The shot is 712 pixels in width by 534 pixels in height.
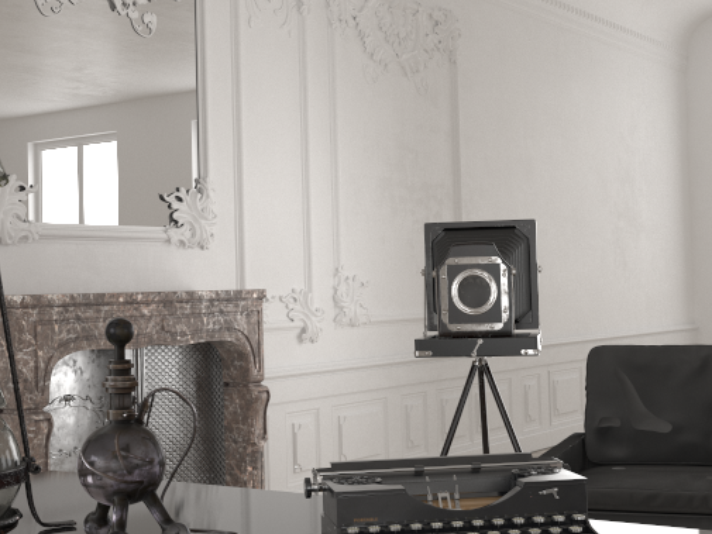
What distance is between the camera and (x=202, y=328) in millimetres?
5584

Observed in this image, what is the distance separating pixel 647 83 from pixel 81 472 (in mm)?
10383

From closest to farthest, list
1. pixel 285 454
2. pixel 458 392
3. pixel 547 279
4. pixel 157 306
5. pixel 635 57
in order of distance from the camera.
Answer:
pixel 157 306
pixel 285 454
pixel 458 392
pixel 547 279
pixel 635 57

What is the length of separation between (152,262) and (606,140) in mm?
5629

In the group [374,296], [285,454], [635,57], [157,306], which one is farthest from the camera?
[635,57]

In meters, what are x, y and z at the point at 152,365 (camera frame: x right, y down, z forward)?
(-0.98, 0.47, 6.01)

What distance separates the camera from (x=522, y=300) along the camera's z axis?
18.1ft

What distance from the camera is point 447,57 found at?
27.6ft

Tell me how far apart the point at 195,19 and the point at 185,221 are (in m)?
1.05

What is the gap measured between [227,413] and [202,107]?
1566 millimetres

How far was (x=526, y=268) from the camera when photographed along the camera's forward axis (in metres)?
5.62

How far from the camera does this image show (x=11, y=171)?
5314 millimetres

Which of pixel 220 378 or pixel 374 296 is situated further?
pixel 374 296

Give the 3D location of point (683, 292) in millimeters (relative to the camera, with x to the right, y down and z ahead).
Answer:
(3114, 239, 11934)

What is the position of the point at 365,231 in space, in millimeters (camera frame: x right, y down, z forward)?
(59, -214, 7524)

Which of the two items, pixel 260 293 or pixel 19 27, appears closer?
pixel 19 27

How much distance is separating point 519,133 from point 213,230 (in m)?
3.55

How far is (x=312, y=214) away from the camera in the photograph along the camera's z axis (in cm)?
703

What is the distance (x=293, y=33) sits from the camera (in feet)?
22.9

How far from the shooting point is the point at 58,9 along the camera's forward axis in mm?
5549

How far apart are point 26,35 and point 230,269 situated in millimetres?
1686

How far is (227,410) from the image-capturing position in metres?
5.93

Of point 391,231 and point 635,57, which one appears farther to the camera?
point 635,57
